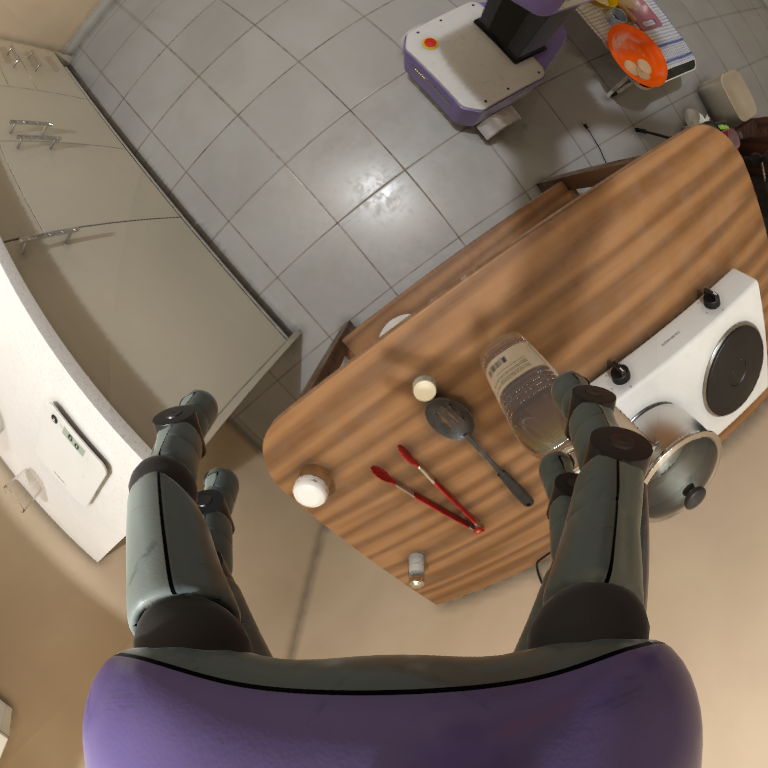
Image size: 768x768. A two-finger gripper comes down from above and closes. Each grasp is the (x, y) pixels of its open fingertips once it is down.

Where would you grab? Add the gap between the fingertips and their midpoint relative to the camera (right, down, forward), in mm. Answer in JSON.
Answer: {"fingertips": [[406, 387], [442, 384]], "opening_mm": 56, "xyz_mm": [63, 3, 535]}

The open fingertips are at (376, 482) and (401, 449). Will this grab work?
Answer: No

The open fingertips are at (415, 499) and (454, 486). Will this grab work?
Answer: Yes

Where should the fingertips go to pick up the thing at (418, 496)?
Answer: [[426, 508], [460, 486]]

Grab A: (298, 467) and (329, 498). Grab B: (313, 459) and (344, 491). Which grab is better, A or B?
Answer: A

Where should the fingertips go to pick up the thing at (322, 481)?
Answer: [[291, 477], [334, 492]]

